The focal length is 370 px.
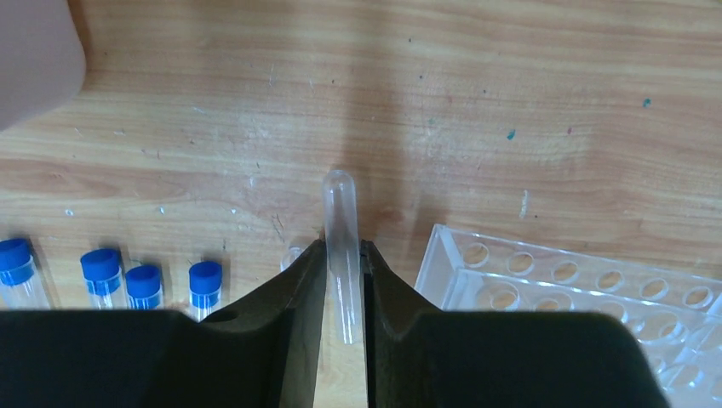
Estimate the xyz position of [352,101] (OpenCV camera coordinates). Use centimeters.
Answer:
(-0.2, -3.5, 12.8)

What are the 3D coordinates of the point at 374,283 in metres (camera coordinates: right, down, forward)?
(0.004, 0.022, 0.097)

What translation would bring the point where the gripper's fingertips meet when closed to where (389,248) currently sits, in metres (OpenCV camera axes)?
(0.019, 0.000, 0.002)

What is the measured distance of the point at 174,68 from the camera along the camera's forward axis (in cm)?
12.5

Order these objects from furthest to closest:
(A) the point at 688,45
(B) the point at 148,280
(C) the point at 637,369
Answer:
(B) the point at 148,280
(A) the point at 688,45
(C) the point at 637,369

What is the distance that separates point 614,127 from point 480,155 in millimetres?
47

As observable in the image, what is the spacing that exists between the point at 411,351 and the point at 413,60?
10.4cm

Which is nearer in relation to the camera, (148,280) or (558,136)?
(558,136)

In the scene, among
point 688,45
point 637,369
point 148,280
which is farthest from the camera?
point 148,280

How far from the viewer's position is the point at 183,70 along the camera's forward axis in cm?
12.5

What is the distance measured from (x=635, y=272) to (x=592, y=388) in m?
0.16

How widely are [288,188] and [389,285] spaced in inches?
2.52

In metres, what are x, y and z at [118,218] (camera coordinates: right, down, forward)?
(-0.098, 0.007, 0.150)

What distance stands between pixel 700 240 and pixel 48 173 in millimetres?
260

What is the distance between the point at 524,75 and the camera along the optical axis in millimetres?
122

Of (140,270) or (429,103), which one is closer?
(429,103)

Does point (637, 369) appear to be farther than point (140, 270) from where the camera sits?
No

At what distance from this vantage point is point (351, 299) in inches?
6.20

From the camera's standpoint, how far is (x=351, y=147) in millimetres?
134

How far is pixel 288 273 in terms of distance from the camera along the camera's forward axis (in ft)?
0.35

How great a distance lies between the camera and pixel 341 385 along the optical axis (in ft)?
0.60

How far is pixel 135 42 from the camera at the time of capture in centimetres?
12.2

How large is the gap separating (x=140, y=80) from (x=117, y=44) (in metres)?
0.01

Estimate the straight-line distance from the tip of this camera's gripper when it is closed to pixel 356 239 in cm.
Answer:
0.8

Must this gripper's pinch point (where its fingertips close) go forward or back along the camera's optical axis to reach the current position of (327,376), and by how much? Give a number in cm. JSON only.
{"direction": "forward", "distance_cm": 3.3}

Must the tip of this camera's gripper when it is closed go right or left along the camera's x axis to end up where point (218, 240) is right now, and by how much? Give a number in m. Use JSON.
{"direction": "left", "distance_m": 0.052}

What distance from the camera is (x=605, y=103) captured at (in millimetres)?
125
